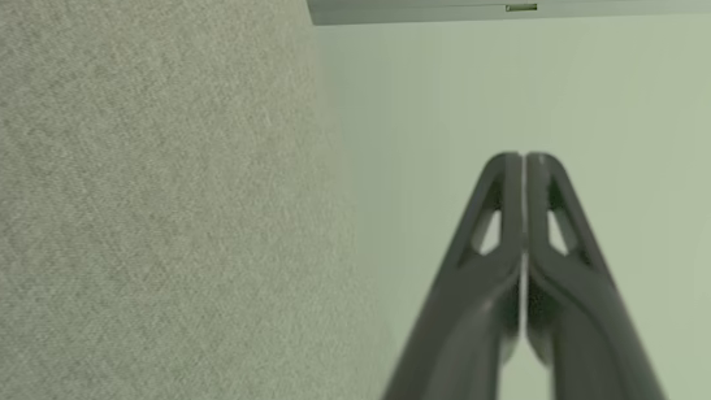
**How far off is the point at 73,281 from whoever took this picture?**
215 millimetres

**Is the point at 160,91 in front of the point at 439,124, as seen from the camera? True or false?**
true

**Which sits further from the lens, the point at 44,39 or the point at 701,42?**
the point at 701,42

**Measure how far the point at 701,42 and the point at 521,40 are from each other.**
203 millimetres

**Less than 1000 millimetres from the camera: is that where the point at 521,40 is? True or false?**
true

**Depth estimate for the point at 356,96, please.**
785 millimetres

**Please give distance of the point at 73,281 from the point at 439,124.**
605 millimetres

